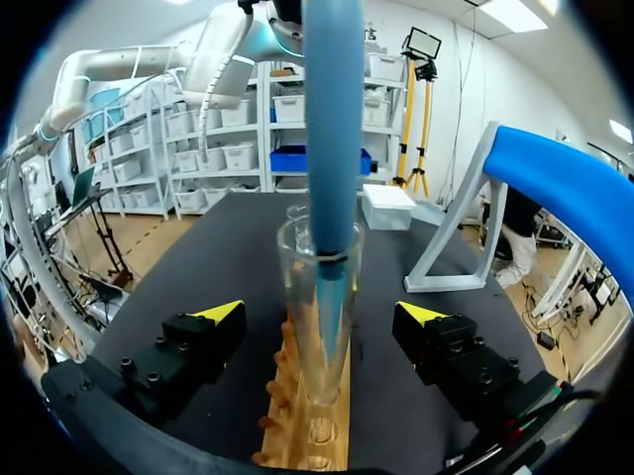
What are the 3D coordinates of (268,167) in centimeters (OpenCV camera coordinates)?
(-45.8, -55.6, 173.8)

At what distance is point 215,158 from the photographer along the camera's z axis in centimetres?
170.9

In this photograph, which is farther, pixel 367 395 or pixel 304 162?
pixel 304 162

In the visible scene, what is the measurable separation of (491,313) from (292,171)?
169.1cm

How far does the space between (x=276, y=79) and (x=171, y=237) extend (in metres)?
1.782

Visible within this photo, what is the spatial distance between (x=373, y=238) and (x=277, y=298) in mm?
238

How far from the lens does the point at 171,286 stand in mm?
283

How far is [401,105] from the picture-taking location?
5.375ft

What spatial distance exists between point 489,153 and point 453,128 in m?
2.384

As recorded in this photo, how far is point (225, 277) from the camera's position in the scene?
31.7cm

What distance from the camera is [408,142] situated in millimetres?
1962

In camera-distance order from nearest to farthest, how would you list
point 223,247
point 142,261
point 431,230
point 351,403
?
point 351,403 → point 223,247 → point 431,230 → point 142,261

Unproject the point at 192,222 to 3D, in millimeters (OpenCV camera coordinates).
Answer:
(-1429, -99, 2015)

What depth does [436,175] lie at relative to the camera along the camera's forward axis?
2.158 meters

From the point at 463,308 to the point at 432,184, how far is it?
2.353 metres

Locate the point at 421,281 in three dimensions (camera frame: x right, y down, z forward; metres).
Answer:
(0.159, 0.080, 0.298)

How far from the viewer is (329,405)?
0.100 meters

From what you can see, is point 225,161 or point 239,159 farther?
point 225,161

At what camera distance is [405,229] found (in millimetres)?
465

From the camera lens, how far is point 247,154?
5.480 feet

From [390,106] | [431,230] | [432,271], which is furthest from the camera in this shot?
[390,106]

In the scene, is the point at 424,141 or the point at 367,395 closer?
the point at 367,395

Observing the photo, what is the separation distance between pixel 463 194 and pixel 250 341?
32.5cm
